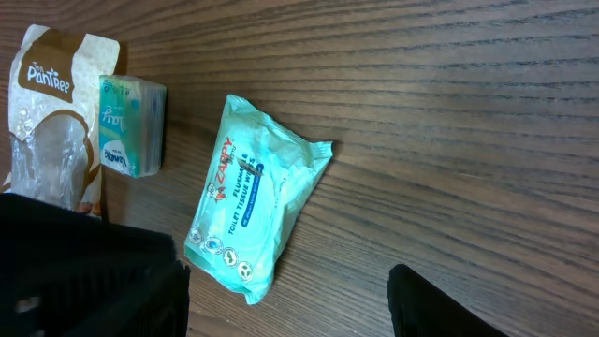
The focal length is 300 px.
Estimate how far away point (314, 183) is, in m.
0.18
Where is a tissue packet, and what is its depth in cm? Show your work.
Location: (132, 96)
Endpoints: (127, 175), (133, 76)
Span in pixels = √((133 − 127)² + (175 − 76)²) = 99 px
True span ≈ 7.6 cm
Depth = focal length × true span / span in pixels = 300 × 7.6 / 99 = 23.0 cm
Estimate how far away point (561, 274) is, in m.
0.14
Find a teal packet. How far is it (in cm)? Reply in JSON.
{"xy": [267, 164], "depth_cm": 18.0}
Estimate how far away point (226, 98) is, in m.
0.20
